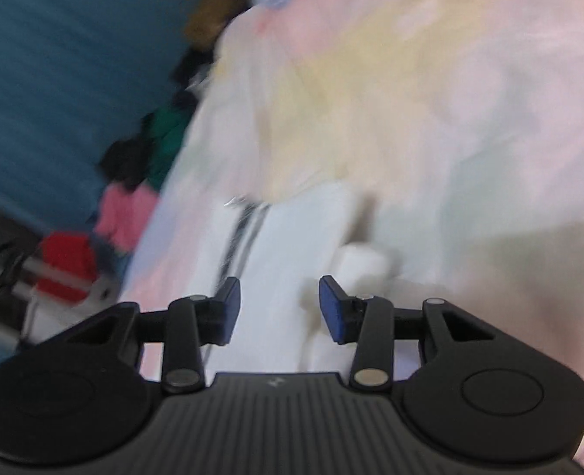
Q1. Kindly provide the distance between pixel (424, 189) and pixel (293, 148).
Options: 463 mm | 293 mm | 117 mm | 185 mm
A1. 185 mm

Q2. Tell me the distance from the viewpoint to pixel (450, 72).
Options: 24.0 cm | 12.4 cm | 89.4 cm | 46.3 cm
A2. 24.0 cm

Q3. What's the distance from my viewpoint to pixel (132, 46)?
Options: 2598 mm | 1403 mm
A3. 1403 mm

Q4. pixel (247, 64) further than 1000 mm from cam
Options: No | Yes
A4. No

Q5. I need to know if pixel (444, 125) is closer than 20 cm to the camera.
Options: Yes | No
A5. No

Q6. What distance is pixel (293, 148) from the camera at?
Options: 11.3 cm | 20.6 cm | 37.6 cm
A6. 37.6 cm

